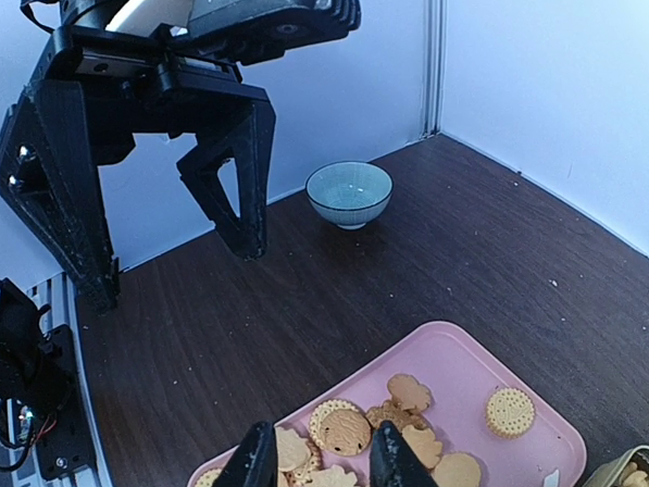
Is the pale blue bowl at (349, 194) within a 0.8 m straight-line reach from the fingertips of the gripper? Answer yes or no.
yes

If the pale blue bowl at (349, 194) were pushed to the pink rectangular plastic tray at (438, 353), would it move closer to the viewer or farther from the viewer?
closer

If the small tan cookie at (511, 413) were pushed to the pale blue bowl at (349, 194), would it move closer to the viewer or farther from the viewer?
farther

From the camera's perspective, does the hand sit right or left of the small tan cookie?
left

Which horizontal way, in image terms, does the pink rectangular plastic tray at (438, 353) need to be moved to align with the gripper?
left

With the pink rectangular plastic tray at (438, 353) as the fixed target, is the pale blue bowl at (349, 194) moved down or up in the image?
down

